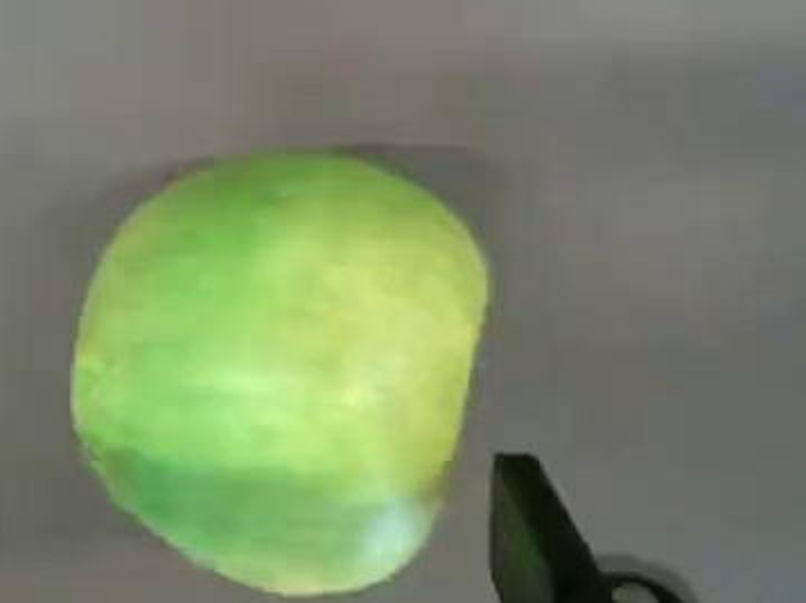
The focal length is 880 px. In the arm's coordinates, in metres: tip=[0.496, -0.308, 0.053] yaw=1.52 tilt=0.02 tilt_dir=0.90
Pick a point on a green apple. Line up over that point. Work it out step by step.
Green apple: pixel (281, 371)
Where the gripper would land: (244, 468)
Gap right in the image ≈ 0.007 m
Gap up in the image ≈ 0.024 m
Image right, in the arm's axes = (cos(yaw), sin(yaw)) = (cos(1.52), sin(1.52)) = (0.051, 0.999)
Image up, in the arm's axes = (-sin(yaw), cos(yaw)) = (-0.999, 0.051)
Move = gap right × image right + gap up × image up = 0.007 × (0.051, 0.999) + 0.024 × (-0.999, 0.051) = (-0.024, 0.008) m
Goal = tip + move = (0.496, -0.308) + (-0.024, 0.008) = (0.472, -0.300) m
Distance to move = √((-0.024)² + 0.008²) = 0.025 m
Lined up to begin with (within 0.02 m)? 0.025 ≥ 0.02, so no
